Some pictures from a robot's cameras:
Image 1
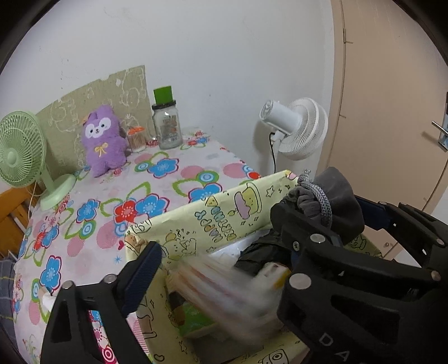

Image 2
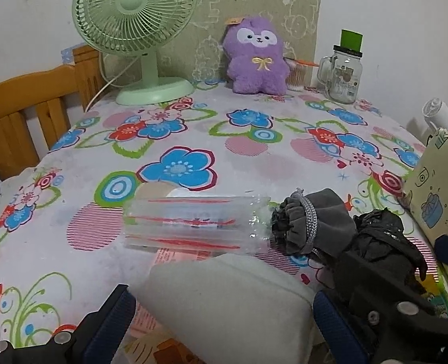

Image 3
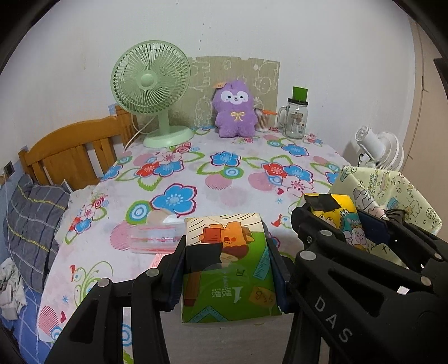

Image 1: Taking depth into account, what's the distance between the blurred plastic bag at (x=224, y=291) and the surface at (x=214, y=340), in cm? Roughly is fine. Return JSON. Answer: {"value_cm": 7}
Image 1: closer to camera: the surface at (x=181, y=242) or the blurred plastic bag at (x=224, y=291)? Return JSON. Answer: {"value": "blurred plastic bag at (x=224, y=291)"}
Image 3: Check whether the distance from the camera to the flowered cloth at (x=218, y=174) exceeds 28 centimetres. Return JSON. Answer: {"value": true}
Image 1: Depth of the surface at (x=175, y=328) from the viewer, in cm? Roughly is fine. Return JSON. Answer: {"value_cm": 11}
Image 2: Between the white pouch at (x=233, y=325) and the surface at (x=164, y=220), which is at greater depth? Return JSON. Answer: {"value": "surface at (x=164, y=220)"}
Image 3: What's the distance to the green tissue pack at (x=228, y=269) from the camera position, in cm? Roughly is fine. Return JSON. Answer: {"value_cm": 9}
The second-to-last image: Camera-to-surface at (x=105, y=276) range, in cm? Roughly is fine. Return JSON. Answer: {"value_cm": 15}
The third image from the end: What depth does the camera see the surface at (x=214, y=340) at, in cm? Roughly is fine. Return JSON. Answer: {"value_cm": 13}
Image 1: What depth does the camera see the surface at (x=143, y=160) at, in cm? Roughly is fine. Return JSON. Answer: {"value_cm": 45}
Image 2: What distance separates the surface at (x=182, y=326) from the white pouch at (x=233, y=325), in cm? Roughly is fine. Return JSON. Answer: {"value_cm": 2}
